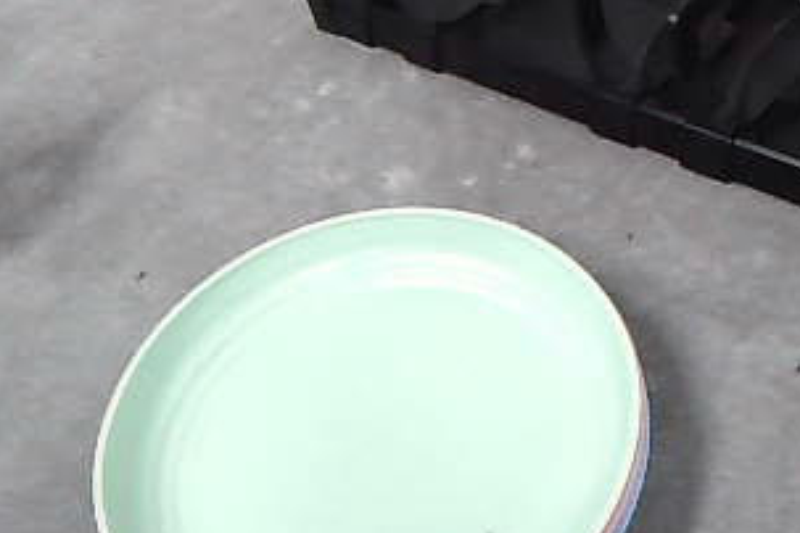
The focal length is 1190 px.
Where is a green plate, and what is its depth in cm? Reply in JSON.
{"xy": [370, 431], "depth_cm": 46.0}
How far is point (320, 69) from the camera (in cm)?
62.0
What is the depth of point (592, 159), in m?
0.537
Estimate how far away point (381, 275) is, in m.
0.491
